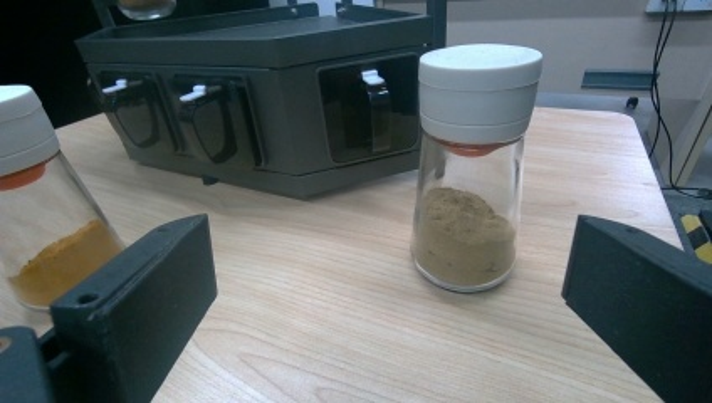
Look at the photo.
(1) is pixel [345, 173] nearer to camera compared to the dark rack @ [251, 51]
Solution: no
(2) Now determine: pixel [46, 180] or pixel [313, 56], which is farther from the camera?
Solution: pixel [313, 56]
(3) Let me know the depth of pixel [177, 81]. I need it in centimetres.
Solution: 38.4 cm
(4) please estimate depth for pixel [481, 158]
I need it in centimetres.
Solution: 21.5 cm
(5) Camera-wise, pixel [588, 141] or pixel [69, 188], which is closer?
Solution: pixel [69, 188]
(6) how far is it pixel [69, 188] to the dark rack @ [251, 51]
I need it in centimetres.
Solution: 17.8 cm
